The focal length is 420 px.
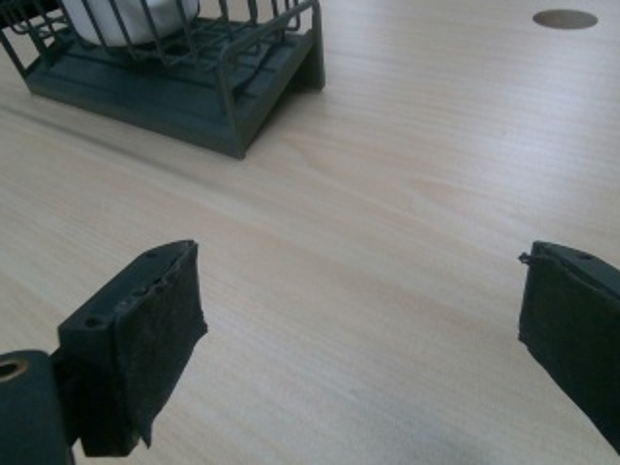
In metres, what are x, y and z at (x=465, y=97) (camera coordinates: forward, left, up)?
(0.273, -0.102, 0.088)

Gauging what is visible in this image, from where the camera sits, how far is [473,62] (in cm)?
30.8

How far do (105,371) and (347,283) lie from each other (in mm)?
120

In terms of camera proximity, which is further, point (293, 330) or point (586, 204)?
point (586, 204)

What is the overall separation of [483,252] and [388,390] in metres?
0.08

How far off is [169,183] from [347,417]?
0.16 m

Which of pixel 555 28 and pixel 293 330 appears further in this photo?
pixel 555 28

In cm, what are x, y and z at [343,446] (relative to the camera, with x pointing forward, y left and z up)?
(13.0, -1.1, -6.7)

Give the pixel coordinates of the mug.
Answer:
(128, 18)

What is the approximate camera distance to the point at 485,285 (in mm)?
167

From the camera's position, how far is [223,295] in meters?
0.18

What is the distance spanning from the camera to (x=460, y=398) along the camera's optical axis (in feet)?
0.45

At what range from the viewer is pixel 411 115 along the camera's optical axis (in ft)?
0.87

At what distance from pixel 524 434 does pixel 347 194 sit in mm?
129

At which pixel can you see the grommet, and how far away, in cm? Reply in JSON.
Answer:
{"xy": [564, 20], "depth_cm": 35.2}

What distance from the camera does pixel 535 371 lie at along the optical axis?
0.14 meters

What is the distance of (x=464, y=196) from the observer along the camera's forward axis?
0.21m

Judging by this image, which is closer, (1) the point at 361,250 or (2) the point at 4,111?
(1) the point at 361,250

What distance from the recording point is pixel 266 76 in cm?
25.8

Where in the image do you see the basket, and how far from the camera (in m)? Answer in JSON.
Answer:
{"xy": [202, 88], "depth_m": 0.266}
